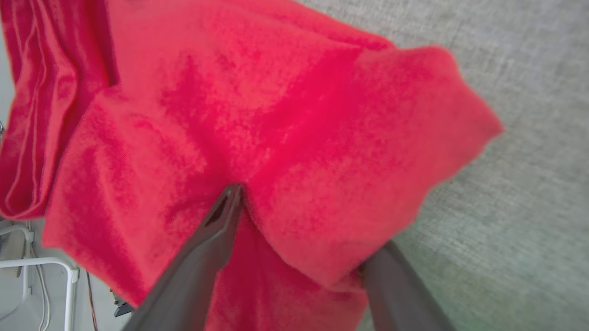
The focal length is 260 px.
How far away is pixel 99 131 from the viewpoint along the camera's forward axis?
12.3 centimetres

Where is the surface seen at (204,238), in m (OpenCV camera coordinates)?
(-0.028, 0.023, 0.077)

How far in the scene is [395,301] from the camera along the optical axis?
2.62 inches

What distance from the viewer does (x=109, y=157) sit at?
12.2cm

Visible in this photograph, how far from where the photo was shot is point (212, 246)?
0.08 m

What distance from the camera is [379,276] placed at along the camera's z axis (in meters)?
0.07

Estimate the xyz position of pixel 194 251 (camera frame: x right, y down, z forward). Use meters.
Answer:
(-0.029, 0.025, 0.073)

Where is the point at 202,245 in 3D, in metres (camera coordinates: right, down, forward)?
(-0.028, 0.024, 0.075)

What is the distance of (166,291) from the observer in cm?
6.1

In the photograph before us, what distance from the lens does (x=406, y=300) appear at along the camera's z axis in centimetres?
6.5

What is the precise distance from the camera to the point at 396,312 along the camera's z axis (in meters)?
0.06

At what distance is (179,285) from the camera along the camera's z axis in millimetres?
64
